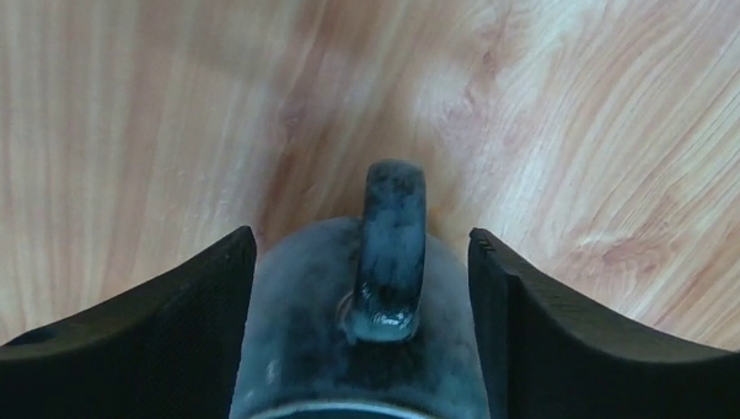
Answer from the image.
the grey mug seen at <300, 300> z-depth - 15.6 cm
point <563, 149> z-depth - 19.0 cm
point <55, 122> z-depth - 19.2 cm
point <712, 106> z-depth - 17.7 cm
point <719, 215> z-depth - 20.4 cm
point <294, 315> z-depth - 15.3 cm
